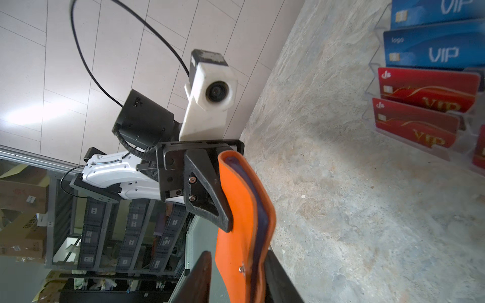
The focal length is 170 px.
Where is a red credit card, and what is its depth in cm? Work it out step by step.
Pixel: (435, 96)
Opposite edges: (427, 108), (429, 70)
Apparent size = sqrt((429 - 427)^2 + (108 - 70)^2) = 38 px
Real size: about 3.7 cm
Depth = focal length * real size / apparent size = 170 * 3.7 / 38 = 16.6 cm
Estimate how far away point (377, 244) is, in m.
0.213
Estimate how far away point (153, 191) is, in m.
0.433
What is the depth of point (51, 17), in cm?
50.2
